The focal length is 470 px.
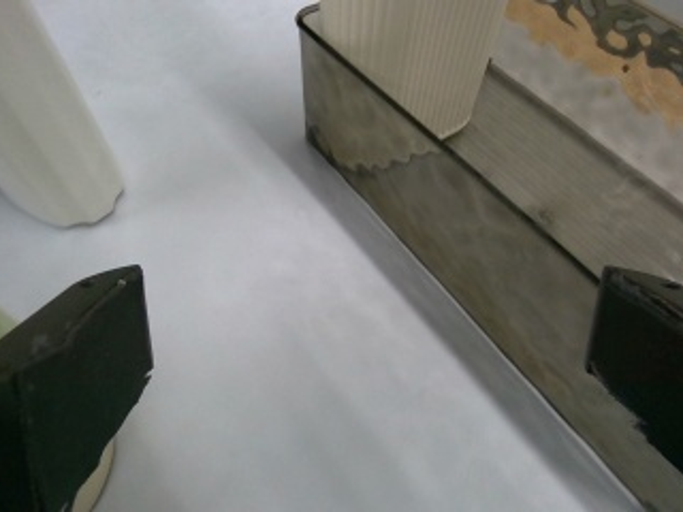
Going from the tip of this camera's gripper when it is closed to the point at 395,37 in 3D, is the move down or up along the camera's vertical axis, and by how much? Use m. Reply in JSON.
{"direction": "up", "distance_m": 0.099}

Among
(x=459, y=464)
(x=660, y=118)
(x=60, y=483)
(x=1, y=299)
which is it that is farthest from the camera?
(x=660, y=118)

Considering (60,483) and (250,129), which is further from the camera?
(250,129)

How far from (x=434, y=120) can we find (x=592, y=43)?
10.2cm

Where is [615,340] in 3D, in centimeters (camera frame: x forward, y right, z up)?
(8.5, 4.9, -1.5)

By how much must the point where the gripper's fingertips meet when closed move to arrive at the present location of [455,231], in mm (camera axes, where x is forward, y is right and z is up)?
(82, 42, 17)

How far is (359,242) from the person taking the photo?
0.244m

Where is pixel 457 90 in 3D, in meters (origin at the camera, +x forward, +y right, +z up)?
(0.248, 0.062, 0.088)

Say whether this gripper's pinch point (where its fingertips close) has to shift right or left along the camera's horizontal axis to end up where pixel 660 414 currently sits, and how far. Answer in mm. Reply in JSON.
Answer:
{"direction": "right", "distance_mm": 47}

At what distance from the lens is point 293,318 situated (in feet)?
0.717

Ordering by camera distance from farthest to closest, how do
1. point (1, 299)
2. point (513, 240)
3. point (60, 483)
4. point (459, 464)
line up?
point (1, 299), point (459, 464), point (513, 240), point (60, 483)

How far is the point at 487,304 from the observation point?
20.2 cm

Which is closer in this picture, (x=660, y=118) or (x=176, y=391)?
(x=176, y=391)

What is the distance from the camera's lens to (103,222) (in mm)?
245

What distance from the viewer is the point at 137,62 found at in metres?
0.317

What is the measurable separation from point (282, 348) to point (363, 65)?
0.434ft

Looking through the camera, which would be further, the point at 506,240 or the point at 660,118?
the point at 660,118

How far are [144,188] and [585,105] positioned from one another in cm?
26.7

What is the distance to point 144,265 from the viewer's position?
9.11 inches

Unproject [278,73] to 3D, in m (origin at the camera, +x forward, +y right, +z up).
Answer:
(0.315, -0.043, 0.125)

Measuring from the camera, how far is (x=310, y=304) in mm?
223

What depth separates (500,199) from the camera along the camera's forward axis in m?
0.162

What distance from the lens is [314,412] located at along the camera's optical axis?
0.643ft

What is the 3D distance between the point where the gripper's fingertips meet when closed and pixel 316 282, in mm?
119

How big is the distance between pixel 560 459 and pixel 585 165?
17.1cm

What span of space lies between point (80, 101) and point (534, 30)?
26.3cm

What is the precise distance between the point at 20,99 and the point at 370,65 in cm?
14.5
